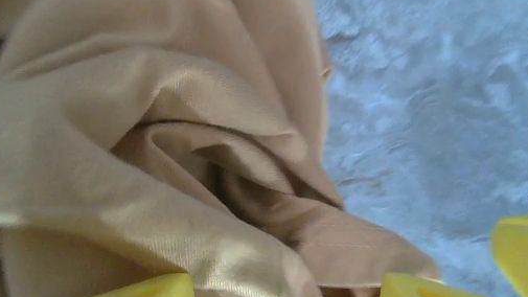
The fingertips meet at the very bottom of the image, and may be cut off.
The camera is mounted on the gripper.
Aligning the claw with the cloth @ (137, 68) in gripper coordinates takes 33mm to the left and 48mm up.
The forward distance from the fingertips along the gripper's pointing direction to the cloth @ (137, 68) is 18mm.
